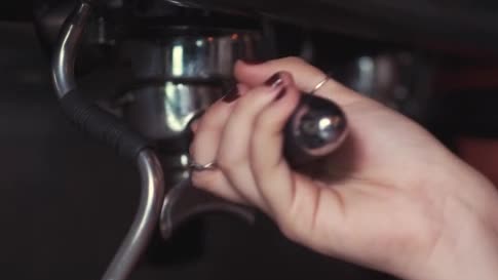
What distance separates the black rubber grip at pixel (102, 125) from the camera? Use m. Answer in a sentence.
The black rubber grip at pixel (102, 125) lies at roughly 0.802 metres from the camera.
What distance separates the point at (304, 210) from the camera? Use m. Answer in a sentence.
The point at (304, 210) lies at roughly 0.779 metres from the camera.
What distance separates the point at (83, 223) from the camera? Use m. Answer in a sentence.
The point at (83, 223) lies at roughly 1.023 metres from the camera.
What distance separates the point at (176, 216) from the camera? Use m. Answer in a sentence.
The point at (176, 216) lies at roughly 0.889 metres from the camera.
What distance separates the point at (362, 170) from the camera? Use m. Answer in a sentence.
The point at (362, 170) lies at roughly 0.841 metres from the camera.
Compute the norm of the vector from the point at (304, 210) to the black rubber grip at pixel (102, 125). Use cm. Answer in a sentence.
The black rubber grip at pixel (102, 125) lies at a distance from the point at (304, 210) of about 14.1 centimetres.
